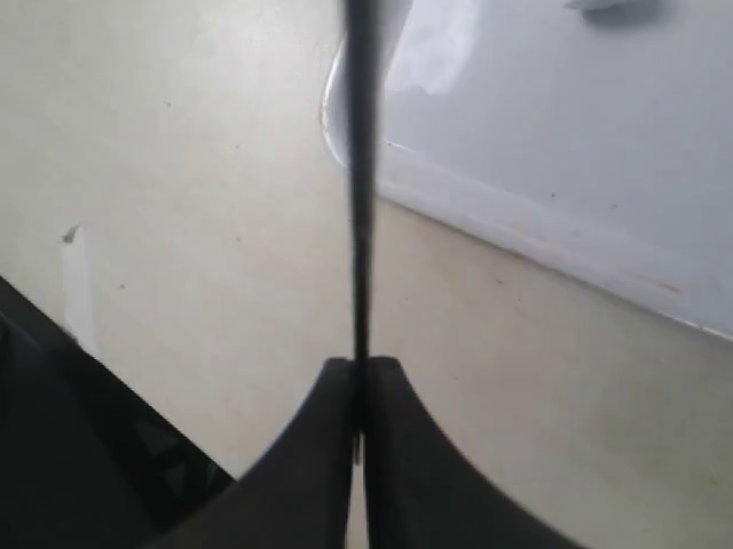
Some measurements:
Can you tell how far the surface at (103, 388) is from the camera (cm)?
Somewhere near 29.3 cm.
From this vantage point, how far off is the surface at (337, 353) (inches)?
8.9 in or so.
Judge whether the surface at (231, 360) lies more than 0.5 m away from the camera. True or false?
False.
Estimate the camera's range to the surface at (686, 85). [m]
Maybe 0.171 m.
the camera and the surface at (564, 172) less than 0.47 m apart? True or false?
True.
